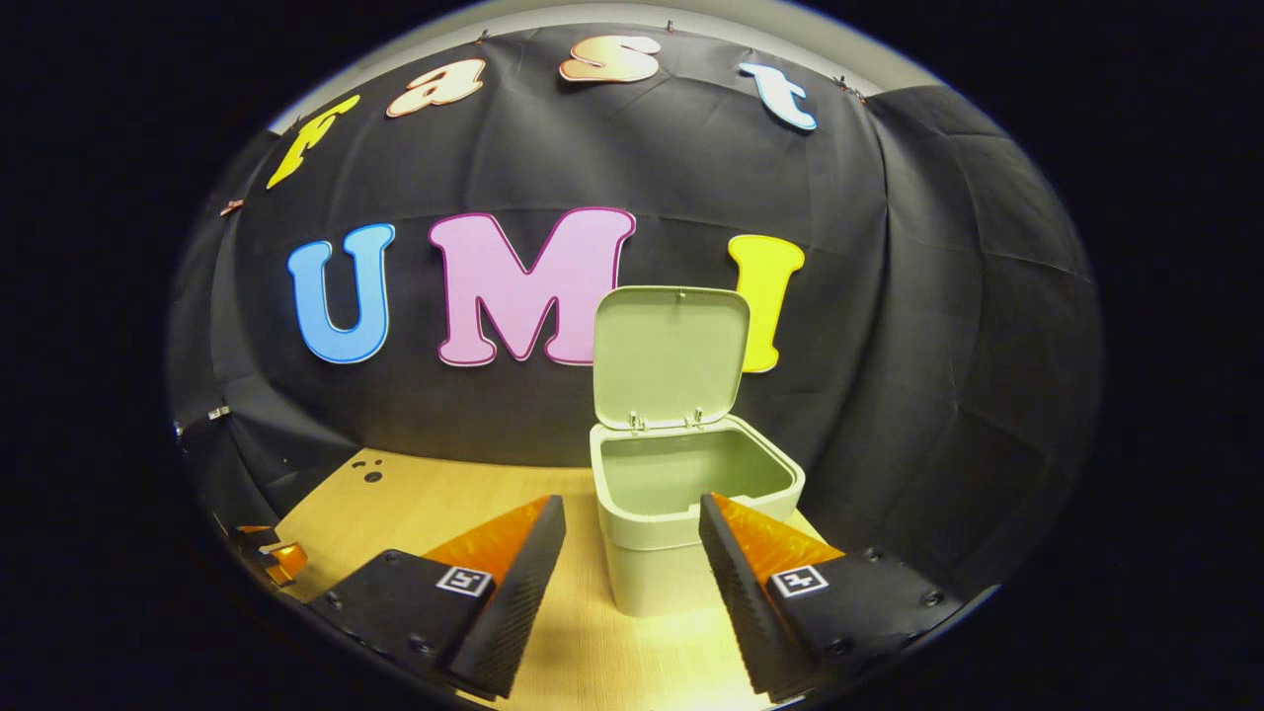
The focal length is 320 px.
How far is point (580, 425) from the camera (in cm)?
62.9
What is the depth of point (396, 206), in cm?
37.7
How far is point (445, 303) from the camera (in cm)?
47.7
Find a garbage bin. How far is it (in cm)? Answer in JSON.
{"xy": [680, 533], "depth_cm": 21.4}
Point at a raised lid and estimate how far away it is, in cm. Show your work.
Pixel: (671, 356)
Opposite edges: (593, 357), (744, 357)
Apparent span = 744 − 593 = 151 px
Real span ≈ 18.7 cm
Distance = focal length × real span / apparent span = 320 × 18.7 / 151 = 39.6 cm
